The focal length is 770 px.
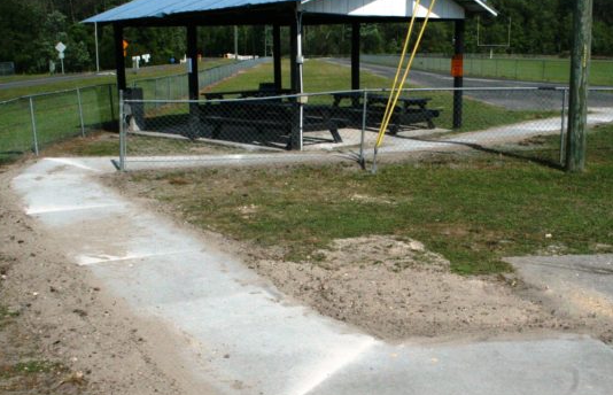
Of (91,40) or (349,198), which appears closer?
(349,198)

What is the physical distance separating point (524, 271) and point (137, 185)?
263 inches

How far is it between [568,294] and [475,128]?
1318 centimetres

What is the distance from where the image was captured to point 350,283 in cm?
701

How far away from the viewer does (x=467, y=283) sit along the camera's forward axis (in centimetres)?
697

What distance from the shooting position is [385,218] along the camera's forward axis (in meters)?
9.57

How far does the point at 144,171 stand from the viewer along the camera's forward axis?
43.0 ft

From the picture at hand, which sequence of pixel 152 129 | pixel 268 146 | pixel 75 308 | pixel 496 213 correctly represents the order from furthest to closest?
pixel 152 129 → pixel 268 146 → pixel 496 213 → pixel 75 308

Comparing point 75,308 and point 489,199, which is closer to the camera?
point 75,308

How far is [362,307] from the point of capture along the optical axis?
641cm

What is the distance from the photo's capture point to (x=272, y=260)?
781 centimetres

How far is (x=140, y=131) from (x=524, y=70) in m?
42.3

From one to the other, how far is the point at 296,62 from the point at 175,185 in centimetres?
448

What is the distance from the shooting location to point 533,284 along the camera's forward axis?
273 inches

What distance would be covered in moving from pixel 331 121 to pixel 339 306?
10.4 metres

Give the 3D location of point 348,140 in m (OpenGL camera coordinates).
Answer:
(0.94, 1.27, -17.14)

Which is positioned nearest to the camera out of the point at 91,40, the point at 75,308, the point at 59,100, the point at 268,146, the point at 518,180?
the point at 75,308

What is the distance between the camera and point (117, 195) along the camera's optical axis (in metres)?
11.2

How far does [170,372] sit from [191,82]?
13.8m

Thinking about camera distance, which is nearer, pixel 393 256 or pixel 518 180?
pixel 393 256

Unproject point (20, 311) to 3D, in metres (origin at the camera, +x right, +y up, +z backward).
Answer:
(-2.38, -0.95, -6.50)

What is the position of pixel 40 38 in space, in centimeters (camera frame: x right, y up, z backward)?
(-2643, 1581, -7901)

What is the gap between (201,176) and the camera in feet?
42.0
